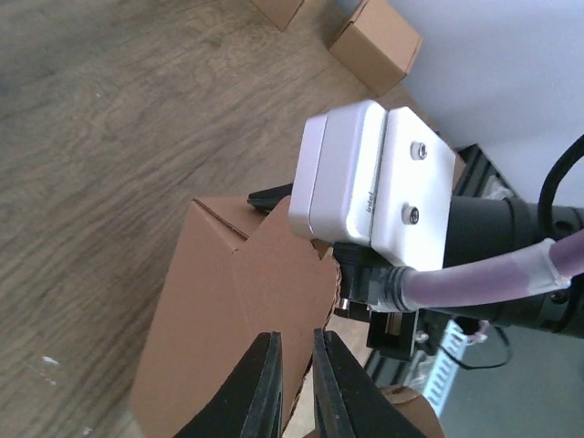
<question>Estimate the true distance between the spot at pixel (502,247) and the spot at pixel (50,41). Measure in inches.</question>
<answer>16.8 inches.</answer>
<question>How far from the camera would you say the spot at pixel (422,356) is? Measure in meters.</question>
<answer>0.473 meters.</answer>
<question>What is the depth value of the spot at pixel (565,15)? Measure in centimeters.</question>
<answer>48.7 centimeters.</answer>
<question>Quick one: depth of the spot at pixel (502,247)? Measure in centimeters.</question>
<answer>14.7 centimeters.</answer>
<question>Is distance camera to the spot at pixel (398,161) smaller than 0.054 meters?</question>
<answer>No.</answer>
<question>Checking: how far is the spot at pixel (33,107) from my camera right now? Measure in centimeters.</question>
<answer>32.5 centimeters.</answer>
